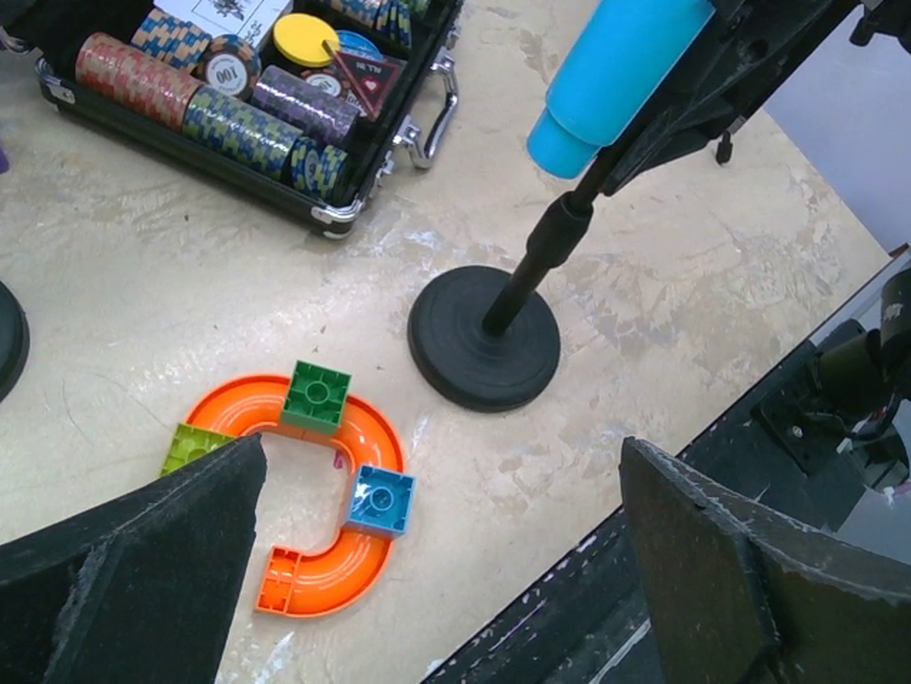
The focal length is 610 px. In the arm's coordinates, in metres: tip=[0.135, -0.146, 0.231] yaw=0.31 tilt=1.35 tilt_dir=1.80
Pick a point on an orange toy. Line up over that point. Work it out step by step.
Orange toy: at (312, 584)
Spot straight below the gripper: (311, 572)
Gap right in the picture ~ 0.001 m
Gap up in the picture ~ -0.006 m
Picture right, in the arm's axes = (cos(yaw), sin(yaw)) = (cos(0.31), sin(0.31)) = (0.952, 0.305)
Picture up, in the arm's axes = (-sin(yaw), cos(yaw)) = (-0.305, 0.952)
Move = gap right * picture right + gap up * picture up = 0.001 * (0.952, 0.305) + (-0.006) * (-0.305, 0.952) = (0.003, -0.005) m
Goal = tip + move = (0.135, -0.146) + (0.003, -0.005) = (0.138, -0.151) m
Length of the move = sqrt(0.003**2 + (-0.005)**2) = 0.006 m
Already lined up (within 0.02 m)? 0.006 < 0.02, so yes
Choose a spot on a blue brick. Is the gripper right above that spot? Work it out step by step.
Blue brick: at (383, 488)
Spot straight below the gripper: (311, 572)
Gap right in the picture ~ 0.029 m
Gap up in the picture ~ 0.042 m
Picture right, in the arm's axes = (cos(yaw), sin(yaw)) = (cos(0.31), sin(0.31)) = (0.952, 0.305)
Picture up, in the arm's axes = (-sin(yaw), cos(yaw)) = (-0.305, 0.952)
Move = gap right * picture right + gap up * picture up = 0.029 * (0.952, 0.305) + 0.042 * (-0.305, 0.952) = (0.015, 0.049) m
Goal = tip + move = (0.135, -0.146) + (0.015, 0.049) = (0.150, -0.097) m
Length of the move = sqrt(0.015**2 + 0.049**2) = 0.051 m
Lined up (within 0.02 m)? 0.051 >= 0.02, so no
